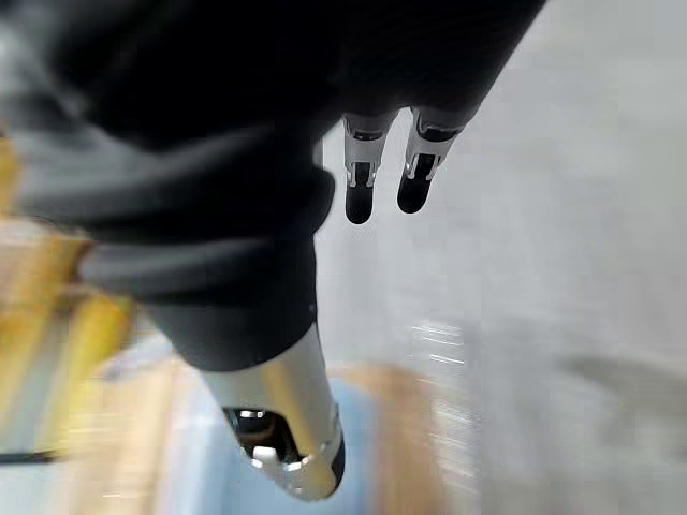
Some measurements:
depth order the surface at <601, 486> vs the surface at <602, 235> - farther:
The surface at <602, 235>.
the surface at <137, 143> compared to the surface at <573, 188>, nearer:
The surface at <137, 143>.
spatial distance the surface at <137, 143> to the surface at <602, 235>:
61.2 cm.
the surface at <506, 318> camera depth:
55.8 cm.
